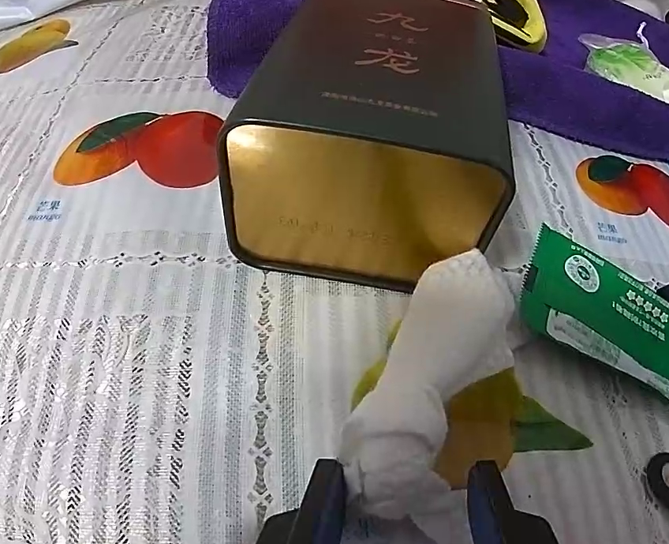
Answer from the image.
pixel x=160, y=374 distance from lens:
14 cm
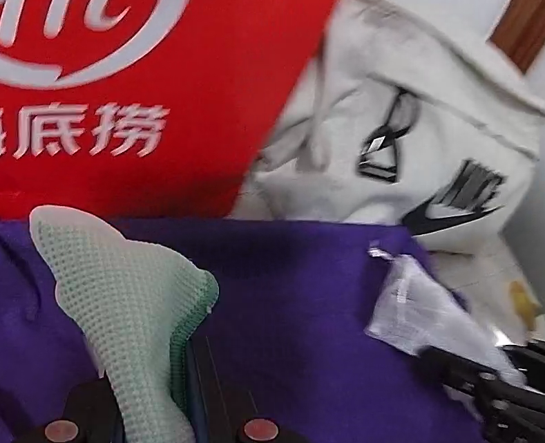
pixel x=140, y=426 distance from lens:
7 cm
